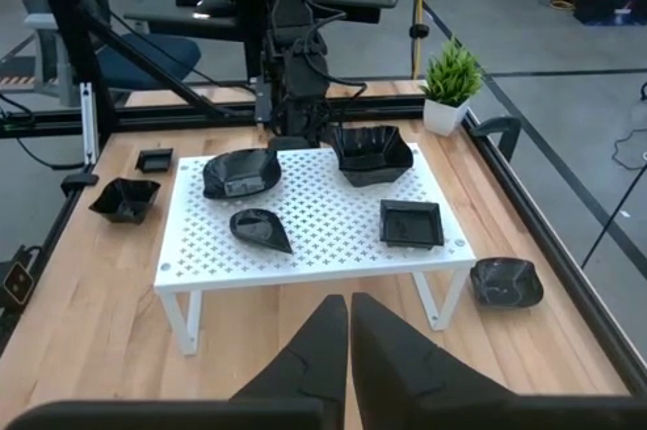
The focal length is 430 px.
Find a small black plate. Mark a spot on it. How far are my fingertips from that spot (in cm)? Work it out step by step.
Where the fingertips would meet: pixel (351, 310), depth ≈ 10.9 cm
Small black plate: pixel (410, 218), depth ≈ 44.3 cm
Ahead = object depth - fingertip depth = 44.3 - 10.9 = 33.4 cm
Right of the fingertips ≈ 9.4 cm
Down from the fingertips ≈ -3.9 cm
Straight-line distance = √(ahead² + right² + down²) = √(33.4² + 9.4² + (-3.9)²) = 34.9 cm
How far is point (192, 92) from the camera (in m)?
0.826
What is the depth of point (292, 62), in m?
0.567
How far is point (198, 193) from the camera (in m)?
0.498
